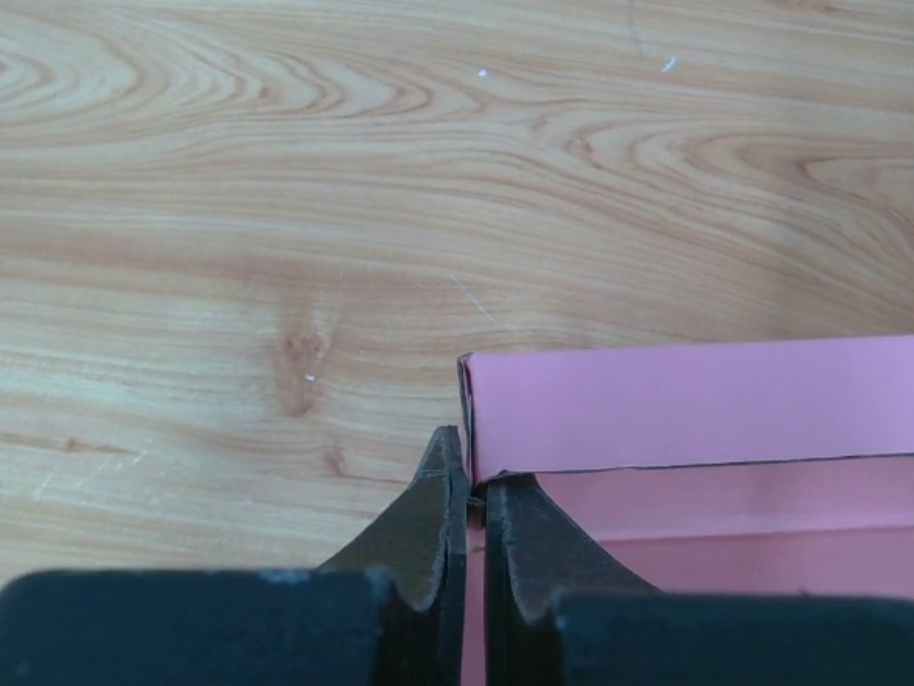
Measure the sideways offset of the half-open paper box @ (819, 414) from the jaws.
57mm right
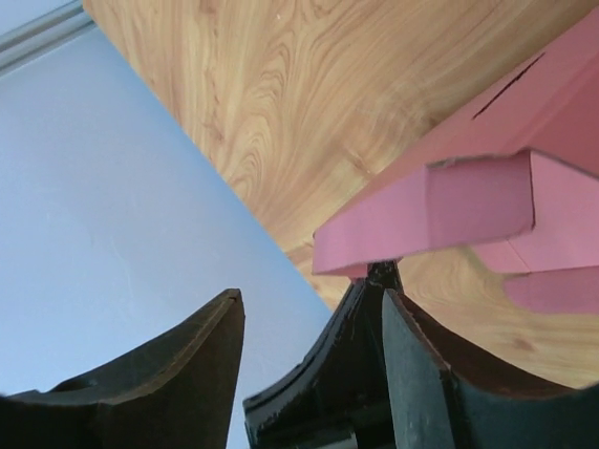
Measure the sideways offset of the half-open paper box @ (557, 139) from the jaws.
52mm right
